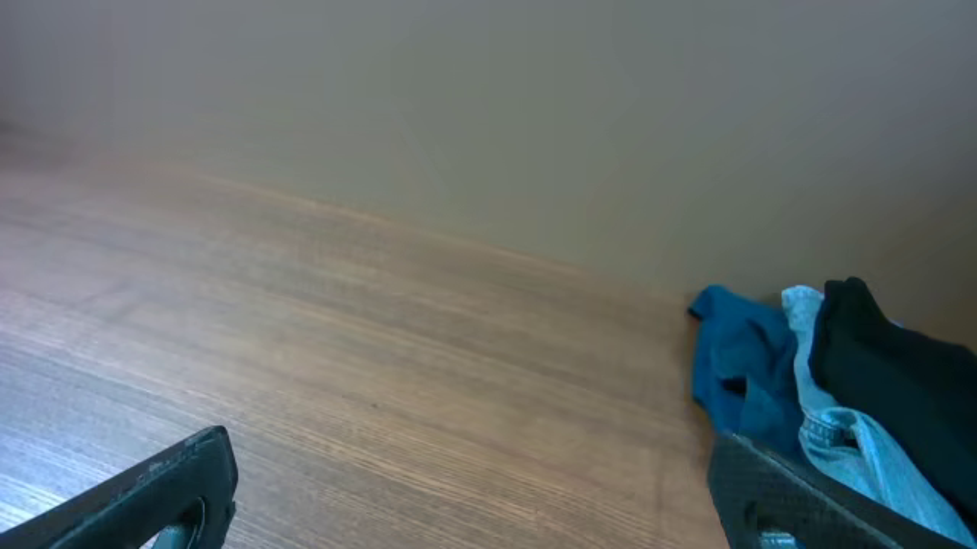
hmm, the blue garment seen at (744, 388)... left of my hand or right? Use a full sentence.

Relative to the gripper, the blue garment seen at (744, 388) is on the right.

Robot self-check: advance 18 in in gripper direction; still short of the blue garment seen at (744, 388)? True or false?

False

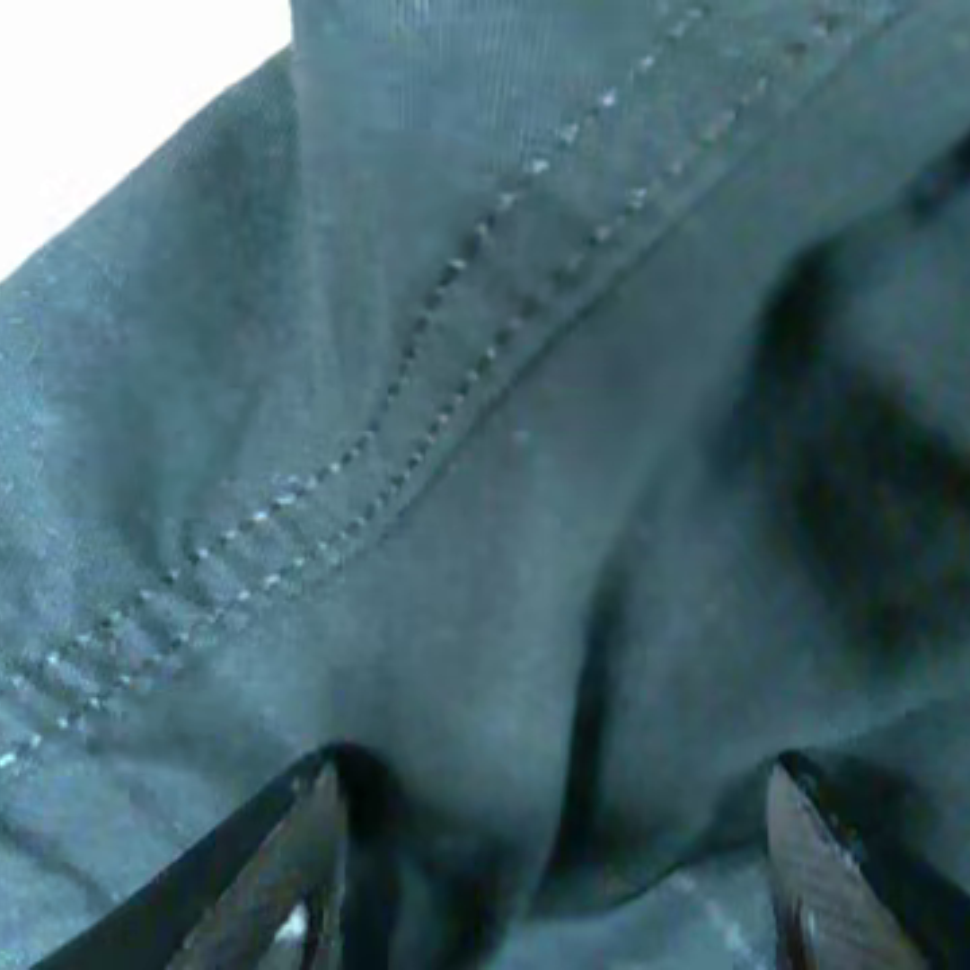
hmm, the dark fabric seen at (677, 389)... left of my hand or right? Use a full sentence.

Relative to the gripper, the dark fabric seen at (677, 389) is on the right.

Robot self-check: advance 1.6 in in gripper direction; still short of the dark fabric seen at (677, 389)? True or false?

False

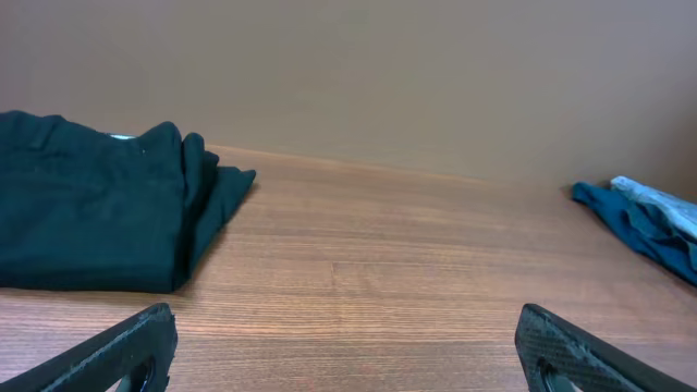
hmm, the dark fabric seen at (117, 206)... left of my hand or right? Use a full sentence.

Relative to the gripper, the dark fabric seen at (117, 206) is on the left.

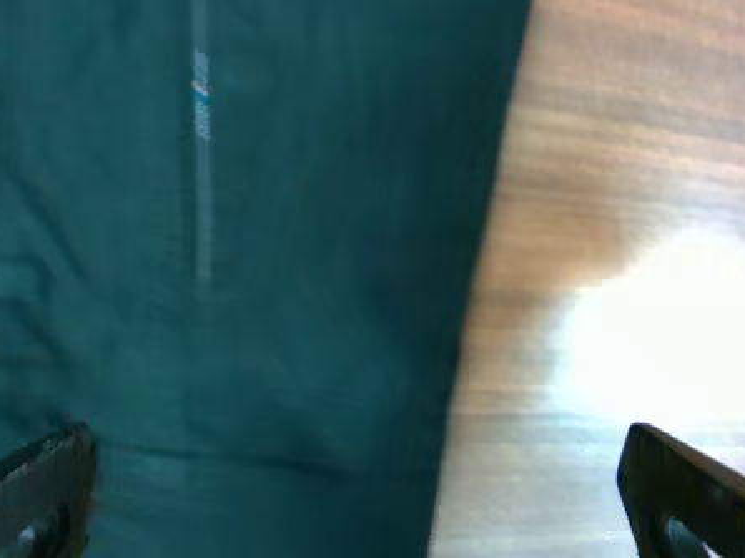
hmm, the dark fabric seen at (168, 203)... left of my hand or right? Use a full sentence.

Relative to the gripper, the dark fabric is on the left.

